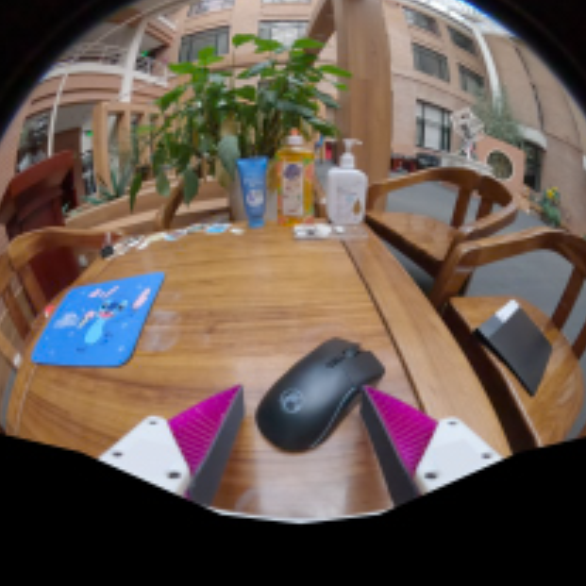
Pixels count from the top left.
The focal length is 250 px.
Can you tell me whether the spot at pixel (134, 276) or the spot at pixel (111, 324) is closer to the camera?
The spot at pixel (111, 324).
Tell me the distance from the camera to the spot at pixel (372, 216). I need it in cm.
113.2 cm.
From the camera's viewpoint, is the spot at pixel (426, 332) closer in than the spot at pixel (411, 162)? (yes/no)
Yes.
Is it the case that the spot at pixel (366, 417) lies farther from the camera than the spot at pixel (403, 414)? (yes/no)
Yes.
